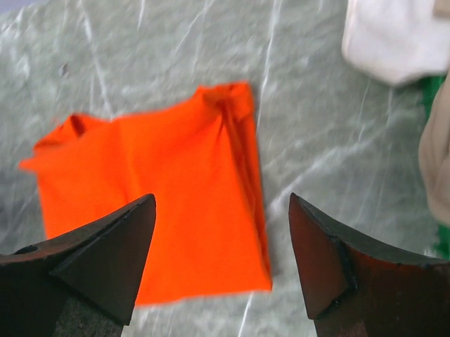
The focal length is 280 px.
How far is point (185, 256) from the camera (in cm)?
26.9
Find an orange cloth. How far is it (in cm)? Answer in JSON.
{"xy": [190, 154], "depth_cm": 25.3}
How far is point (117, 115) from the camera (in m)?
0.316
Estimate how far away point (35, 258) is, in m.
0.065
